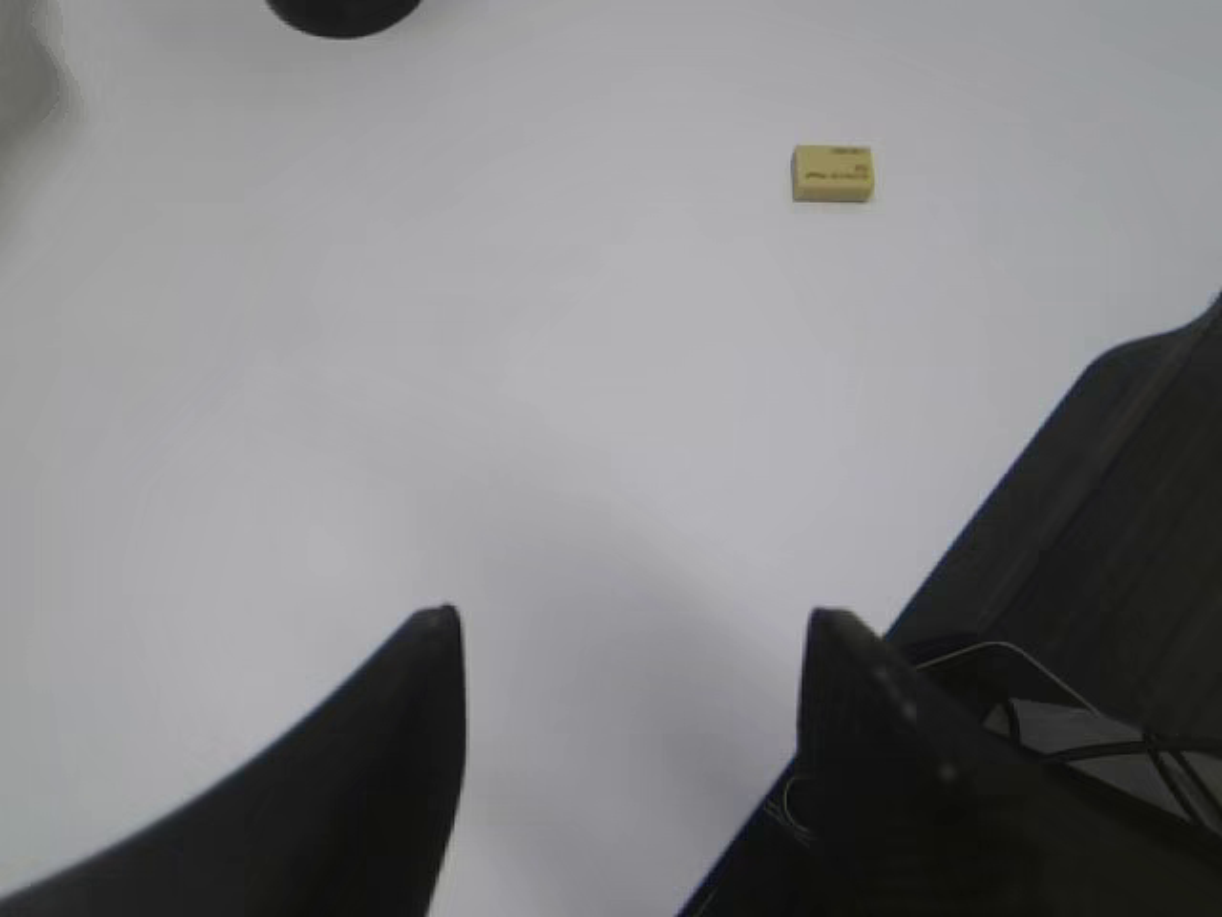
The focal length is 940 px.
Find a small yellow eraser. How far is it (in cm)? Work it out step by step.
Location: (833, 170)
Edge pixels: (791, 174), (873, 174)
Apparent size = 873 − 791 = 82 px
Real size ≈ 3.3 cm
Distance = focal length × real size ÷ apparent size = 940 × 3.3 ÷ 82 = 37.8 cm
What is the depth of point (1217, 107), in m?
0.421
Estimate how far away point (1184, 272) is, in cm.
38.9
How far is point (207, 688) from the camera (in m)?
0.313
